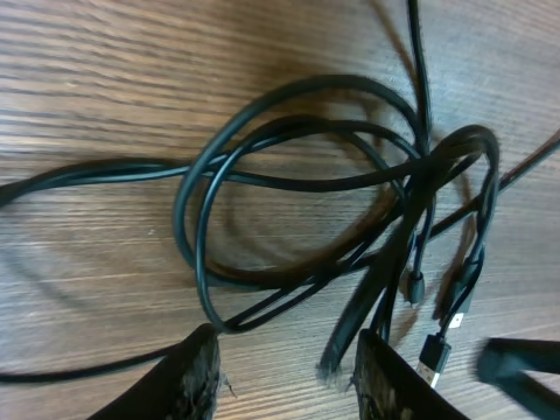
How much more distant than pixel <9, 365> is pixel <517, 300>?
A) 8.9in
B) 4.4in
B) 4.4in

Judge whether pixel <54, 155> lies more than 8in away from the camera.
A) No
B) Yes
A) No

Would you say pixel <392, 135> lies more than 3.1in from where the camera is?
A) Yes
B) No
A) Yes

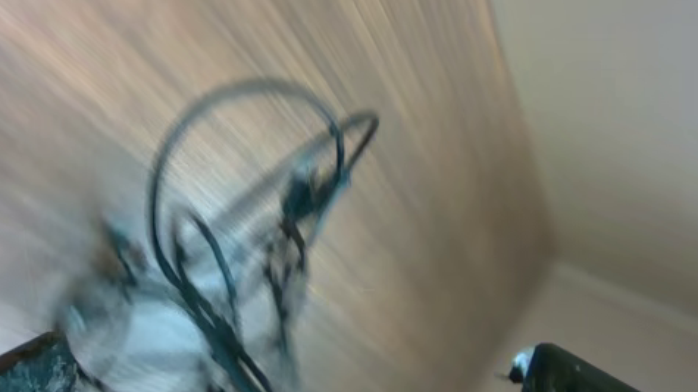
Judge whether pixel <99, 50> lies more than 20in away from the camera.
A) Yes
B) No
B) No

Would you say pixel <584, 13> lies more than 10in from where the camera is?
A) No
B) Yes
B) Yes

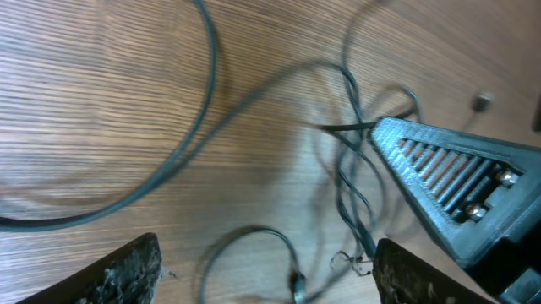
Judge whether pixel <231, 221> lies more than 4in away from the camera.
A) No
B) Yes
B) Yes

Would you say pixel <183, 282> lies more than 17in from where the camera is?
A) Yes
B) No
B) No

